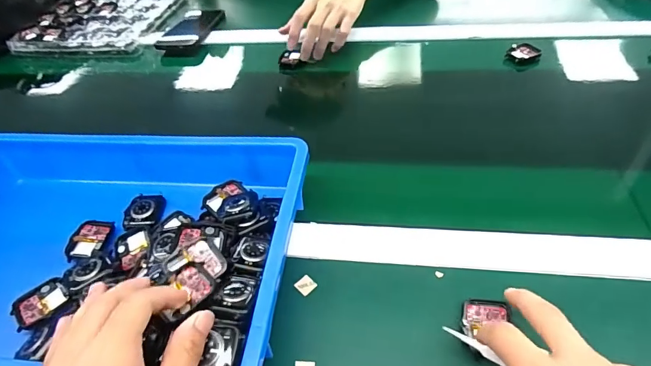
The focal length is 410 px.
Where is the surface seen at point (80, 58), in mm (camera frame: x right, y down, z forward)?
(-459, -234, 768)

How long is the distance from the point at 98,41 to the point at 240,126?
95.6 centimetres

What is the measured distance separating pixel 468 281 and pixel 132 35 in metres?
0.695

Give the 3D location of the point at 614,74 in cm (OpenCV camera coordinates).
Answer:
(84.7, -31.8, 120.1)

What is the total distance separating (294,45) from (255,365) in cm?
50.1

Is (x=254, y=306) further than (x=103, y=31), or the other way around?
(x=103, y=31)

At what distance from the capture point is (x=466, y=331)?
318mm

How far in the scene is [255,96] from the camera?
1.643 m

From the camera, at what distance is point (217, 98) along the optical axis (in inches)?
63.89

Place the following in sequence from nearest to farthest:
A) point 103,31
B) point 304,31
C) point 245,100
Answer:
1. point 304,31
2. point 103,31
3. point 245,100

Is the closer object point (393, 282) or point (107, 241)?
point (393, 282)

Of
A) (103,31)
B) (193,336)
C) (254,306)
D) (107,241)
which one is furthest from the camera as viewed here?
(103,31)

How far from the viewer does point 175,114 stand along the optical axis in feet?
5.303

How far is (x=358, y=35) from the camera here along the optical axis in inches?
26.49

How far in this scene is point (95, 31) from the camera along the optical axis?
752mm

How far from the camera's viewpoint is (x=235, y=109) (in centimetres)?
165.3

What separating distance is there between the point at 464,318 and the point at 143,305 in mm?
236

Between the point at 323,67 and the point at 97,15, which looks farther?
the point at 97,15

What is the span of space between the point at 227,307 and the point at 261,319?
0.035 m

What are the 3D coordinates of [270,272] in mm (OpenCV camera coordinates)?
(-41, 67, 307)

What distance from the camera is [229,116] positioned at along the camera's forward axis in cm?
165.9

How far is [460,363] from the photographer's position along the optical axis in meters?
0.306

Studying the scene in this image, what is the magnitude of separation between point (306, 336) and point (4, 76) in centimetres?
84.2
